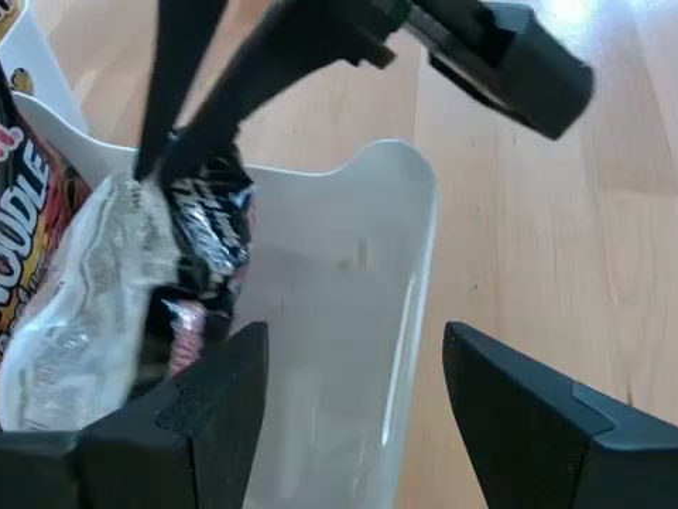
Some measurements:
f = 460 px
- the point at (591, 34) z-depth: 13.1 in.
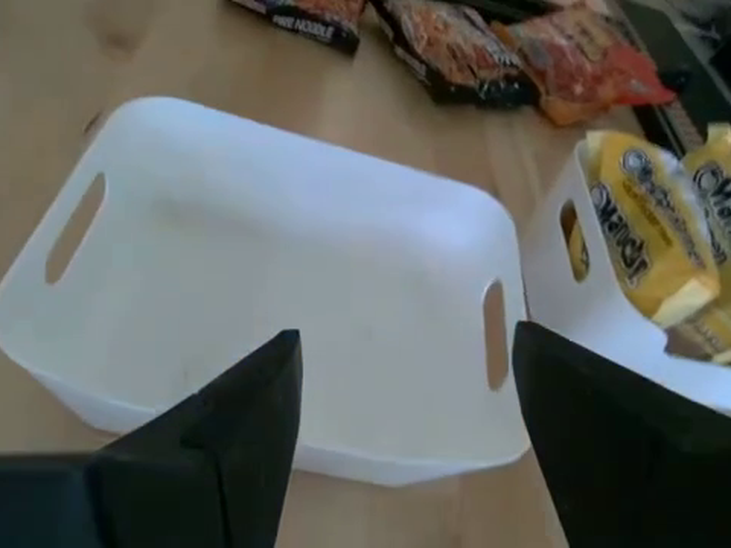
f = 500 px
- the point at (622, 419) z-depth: 2.7 in.
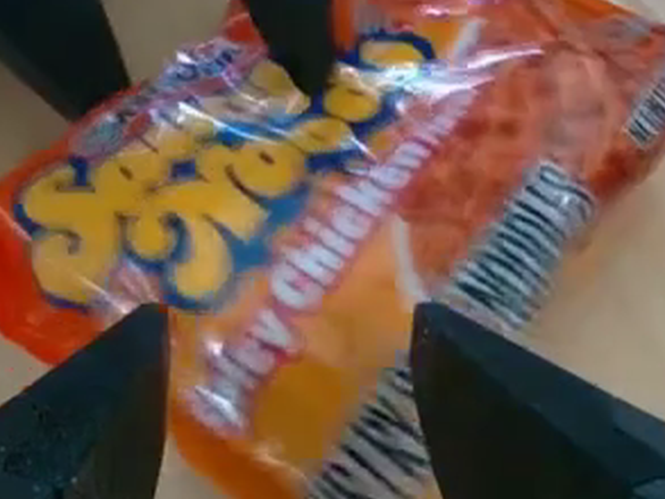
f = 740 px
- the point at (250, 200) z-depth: 5.4 in.
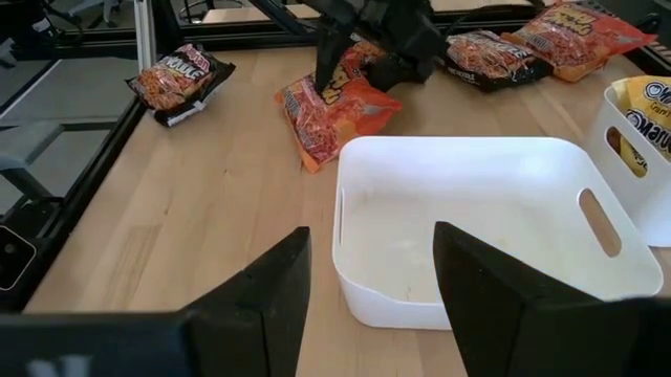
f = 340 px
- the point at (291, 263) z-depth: 3.1 in.
